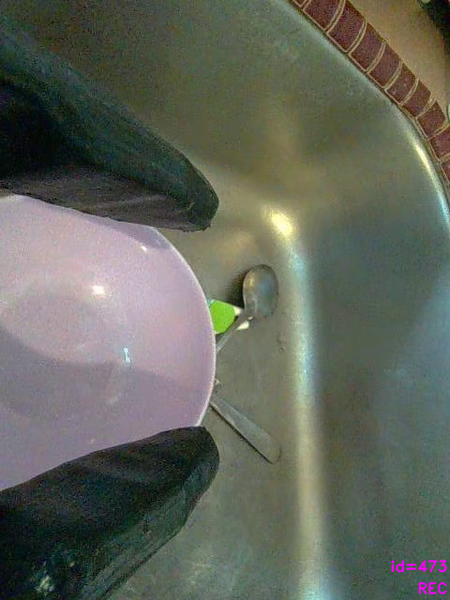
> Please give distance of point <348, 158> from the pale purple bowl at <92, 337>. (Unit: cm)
22.0
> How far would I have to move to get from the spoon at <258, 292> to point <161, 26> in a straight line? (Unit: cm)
20.4
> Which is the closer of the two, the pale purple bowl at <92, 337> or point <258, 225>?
pale purple bowl at <92, 337>
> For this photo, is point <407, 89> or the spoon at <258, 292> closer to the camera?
point <407, 89>
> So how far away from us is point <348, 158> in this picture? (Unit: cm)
27.4
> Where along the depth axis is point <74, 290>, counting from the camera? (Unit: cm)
15.6
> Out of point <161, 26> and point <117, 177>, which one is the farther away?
point <161, 26>
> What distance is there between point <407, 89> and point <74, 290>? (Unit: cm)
23.6
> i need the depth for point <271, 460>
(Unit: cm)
30.5
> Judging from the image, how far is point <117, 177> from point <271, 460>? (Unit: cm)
29.1
